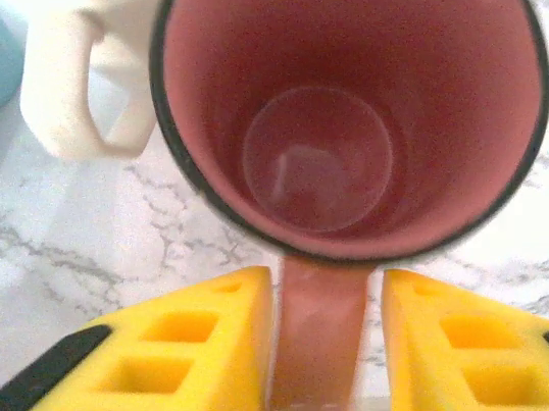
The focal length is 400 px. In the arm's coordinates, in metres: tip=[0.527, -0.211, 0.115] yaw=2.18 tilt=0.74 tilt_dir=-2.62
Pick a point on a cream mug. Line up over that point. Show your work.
Cream mug: at (71, 44)
Where the gripper would land: (329, 288)
Gap right in the picture ≈ -0.068 m
Gap up in the picture ≈ 0.061 m
Picture right, in the arm's axes = (cos(yaw), sin(yaw)) = (cos(2.18), sin(2.18)) = (-0.572, 0.820)
Picture up, in the arm's axes = (-sin(yaw), cos(yaw)) = (-0.820, -0.572)
Move = gap right * picture right + gap up * picture up = -0.068 * (-0.572, 0.820) + 0.061 * (-0.820, -0.572) = (-0.011, -0.091) m
Goal = tip + move = (0.527, -0.211) + (-0.011, -0.091) = (0.516, -0.302) m
Length of the move = sqrt((-0.011)^2 + (-0.091)^2) = 0.092 m
Lined up before the move (within 0.02 m)? 0.092 >= 0.02, so no
